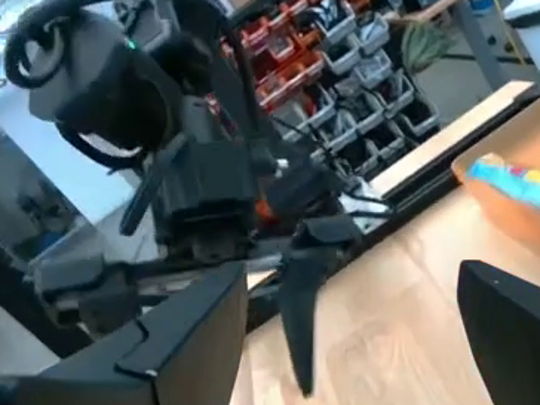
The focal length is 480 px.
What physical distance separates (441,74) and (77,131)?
3.69 m

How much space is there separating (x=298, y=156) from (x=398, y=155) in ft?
5.73

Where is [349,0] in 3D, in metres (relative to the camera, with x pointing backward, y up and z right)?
(-2.080, 0.893, 0.354)

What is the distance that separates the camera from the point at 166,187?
10.11 inches

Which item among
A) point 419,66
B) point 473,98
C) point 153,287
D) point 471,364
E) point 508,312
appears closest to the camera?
point 508,312

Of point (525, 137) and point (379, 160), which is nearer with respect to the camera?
point (525, 137)

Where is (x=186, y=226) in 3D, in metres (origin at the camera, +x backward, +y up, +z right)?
(-0.267, -0.013, -0.045)

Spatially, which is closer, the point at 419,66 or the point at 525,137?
the point at 525,137

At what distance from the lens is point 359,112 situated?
220.5 centimetres

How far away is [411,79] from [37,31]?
7.028ft

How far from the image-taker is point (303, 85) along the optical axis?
2169 millimetres

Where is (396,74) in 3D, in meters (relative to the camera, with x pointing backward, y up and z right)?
(-2.165, 0.590, 0.589)

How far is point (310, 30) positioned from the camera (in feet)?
6.86

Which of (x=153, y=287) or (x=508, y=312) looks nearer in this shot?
(x=508, y=312)

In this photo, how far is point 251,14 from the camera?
208.4 centimetres

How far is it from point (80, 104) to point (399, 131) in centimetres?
210.0

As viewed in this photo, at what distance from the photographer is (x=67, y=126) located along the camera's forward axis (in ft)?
0.88

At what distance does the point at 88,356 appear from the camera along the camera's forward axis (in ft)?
0.21

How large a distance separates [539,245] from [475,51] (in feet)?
7.79

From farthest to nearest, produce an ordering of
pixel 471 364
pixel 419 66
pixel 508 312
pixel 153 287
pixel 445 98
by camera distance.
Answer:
pixel 419 66
pixel 445 98
pixel 471 364
pixel 153 287
pixel 508 312

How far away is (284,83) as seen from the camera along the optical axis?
2.16 meters

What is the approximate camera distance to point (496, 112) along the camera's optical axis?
0.71m

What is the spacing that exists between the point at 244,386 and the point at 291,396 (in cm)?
8.7
